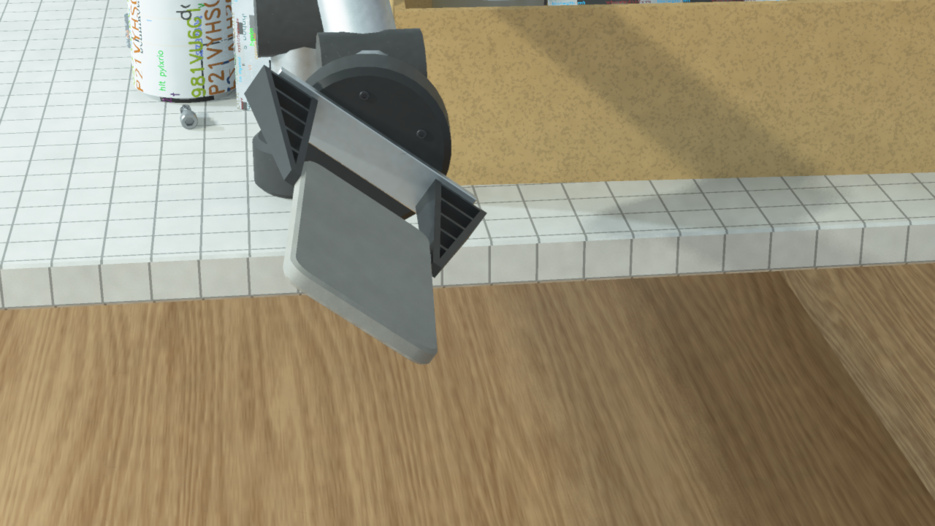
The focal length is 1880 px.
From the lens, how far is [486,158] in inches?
48.99

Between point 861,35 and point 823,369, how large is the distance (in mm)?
1238

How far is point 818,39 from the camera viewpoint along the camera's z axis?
122.8 cm

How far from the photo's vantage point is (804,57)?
48.50 inches

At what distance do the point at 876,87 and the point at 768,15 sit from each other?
0.09 meters

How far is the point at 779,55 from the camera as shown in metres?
1.23

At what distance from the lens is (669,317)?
100.92 inches

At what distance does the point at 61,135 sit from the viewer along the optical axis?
4.414 ft

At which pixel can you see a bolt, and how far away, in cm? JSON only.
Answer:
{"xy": [188, 117], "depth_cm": 135.6}

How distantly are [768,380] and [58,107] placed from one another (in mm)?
1230

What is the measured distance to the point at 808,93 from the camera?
124.2 centimetres

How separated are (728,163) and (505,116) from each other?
0.15m

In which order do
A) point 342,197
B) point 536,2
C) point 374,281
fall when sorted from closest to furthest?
point 374,281 → point 342,197 → point 536,2

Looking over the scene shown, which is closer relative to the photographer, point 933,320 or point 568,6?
point 568,6

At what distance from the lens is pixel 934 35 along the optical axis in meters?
1.23

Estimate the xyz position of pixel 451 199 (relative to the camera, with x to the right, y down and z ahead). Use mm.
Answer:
(-8, -31, 926)

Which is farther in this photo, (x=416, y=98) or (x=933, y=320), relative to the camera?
(x=933, y=320)

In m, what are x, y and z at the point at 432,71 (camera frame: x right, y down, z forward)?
(-0.023, -0.124, 1.218)
